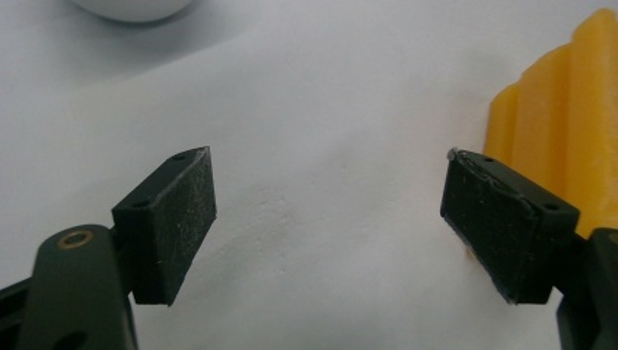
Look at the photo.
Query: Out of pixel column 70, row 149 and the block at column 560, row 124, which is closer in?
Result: The block at column 560, row 124
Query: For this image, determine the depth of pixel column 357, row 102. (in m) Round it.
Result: Approx. 0.19 metres
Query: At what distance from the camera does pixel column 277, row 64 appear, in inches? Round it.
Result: Approx. 7 inches
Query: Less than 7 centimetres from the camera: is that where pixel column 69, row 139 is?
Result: No
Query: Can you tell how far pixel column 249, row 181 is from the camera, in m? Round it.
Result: Approx. 0.16 metres
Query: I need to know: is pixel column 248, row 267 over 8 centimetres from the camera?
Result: Yes
